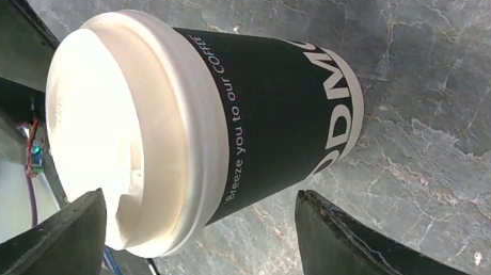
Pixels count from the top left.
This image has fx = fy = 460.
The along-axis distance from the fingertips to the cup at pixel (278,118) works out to 0.025 m.
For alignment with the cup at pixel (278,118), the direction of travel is right.
